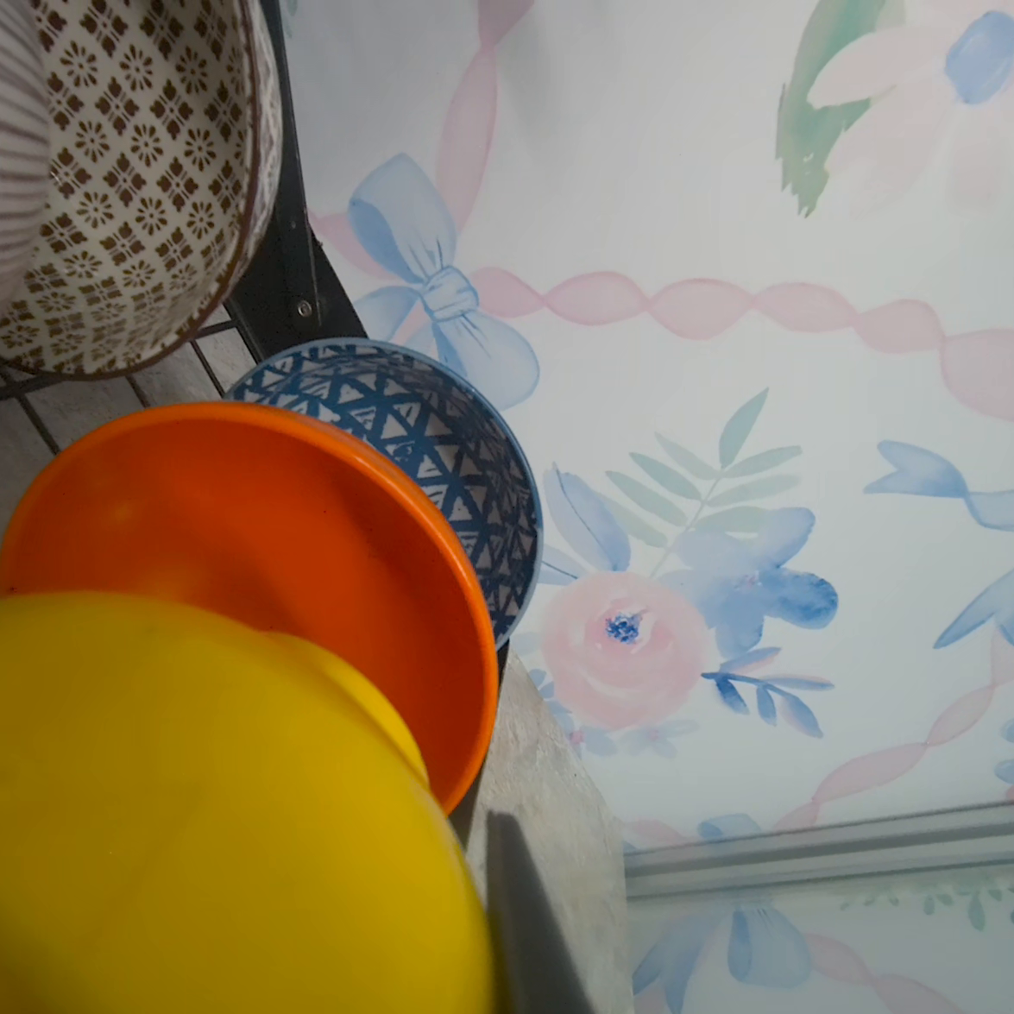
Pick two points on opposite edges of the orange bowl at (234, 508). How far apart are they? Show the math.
Physical size: about 9.7 cm
Edge pixels: (57, 457), (496, 670)
Apparent size = sqrt((496 - 57)^2 + (670 - 457)^2) = 488 px
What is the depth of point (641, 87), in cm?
27.3
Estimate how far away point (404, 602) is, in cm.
13.7
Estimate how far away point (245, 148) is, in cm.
11.7
